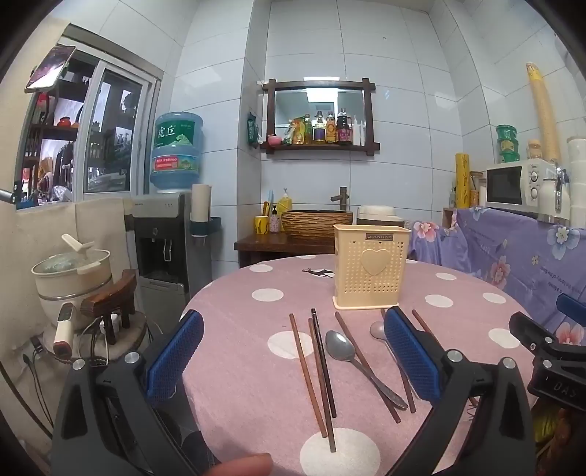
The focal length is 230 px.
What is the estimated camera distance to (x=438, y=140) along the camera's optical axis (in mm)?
1221

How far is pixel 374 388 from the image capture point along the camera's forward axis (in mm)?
209

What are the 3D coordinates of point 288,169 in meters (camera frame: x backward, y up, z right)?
(-1.434, 0.503, -0.036)

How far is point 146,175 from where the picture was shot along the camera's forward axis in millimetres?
1008

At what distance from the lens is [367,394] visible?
201mm

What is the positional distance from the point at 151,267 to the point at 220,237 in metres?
0.411

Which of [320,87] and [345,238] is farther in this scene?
[320,87]

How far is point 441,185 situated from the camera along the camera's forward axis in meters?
1.287

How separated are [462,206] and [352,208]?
74.0cm

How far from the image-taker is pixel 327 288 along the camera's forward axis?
52.0 cm

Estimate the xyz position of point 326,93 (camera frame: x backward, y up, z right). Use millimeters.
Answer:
(-1294, 1054, 227)

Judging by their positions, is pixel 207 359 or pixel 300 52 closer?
pixel 207 359

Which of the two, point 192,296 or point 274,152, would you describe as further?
point 274,152

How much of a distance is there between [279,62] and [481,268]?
186.5cm

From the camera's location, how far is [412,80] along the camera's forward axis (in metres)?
1.147

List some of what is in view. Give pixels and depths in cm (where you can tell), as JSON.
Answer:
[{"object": "cream perforated utensil holder", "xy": [370, 267], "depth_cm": 38.9}, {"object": "steel spoon", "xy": [342, 348], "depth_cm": 27.3}, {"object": "water dispenser", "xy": [160, 234]}, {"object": "round pink polka-dot table", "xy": [256, 384], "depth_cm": 22.3}, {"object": "stool", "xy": [119, 294], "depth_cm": 40.1}]

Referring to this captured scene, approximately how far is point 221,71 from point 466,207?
1.698 meters

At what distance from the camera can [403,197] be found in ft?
4.442
